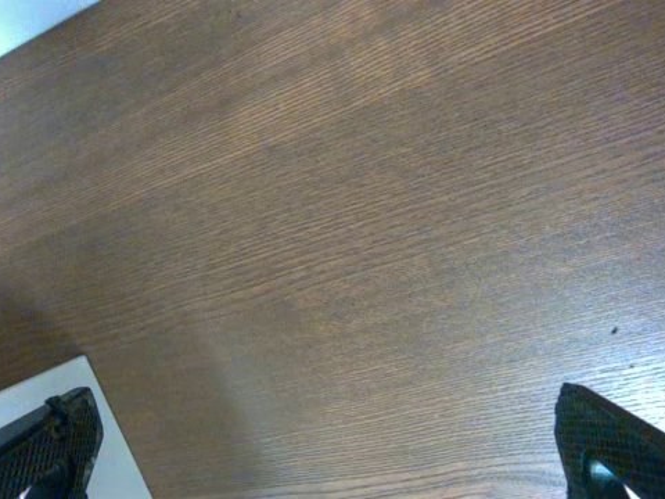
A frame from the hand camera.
(1) From the camera, how far is the spot at (531,476)?
A. 0.297 metres B. 1.451 metres C. 0.504 metres D. 0.855 metres
Solution: A.
(2) The spot at (347,125) to the spot at (622,43), how far?
A. 0.167 metres B. 0.104 metres C. 0.269 metres
Solution: A.
(3) How far into the scene is the spot at (622,43), counting from the camera?
A. 0.871 metres B. 0.264 metres C. 0.480 metres
Solution: B.
